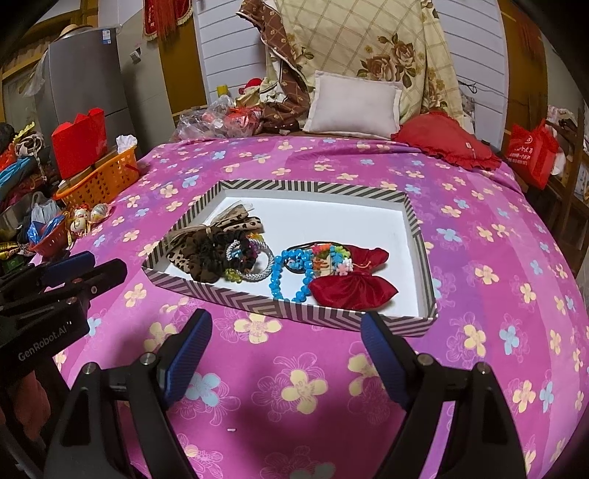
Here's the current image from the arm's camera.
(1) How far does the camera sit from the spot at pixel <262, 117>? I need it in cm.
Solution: The spot at pixel <262, 117> sits about 89.5 cm away.
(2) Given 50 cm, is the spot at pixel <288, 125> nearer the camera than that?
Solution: no
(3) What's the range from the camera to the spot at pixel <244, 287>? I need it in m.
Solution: I'd estimate 0.250 m.
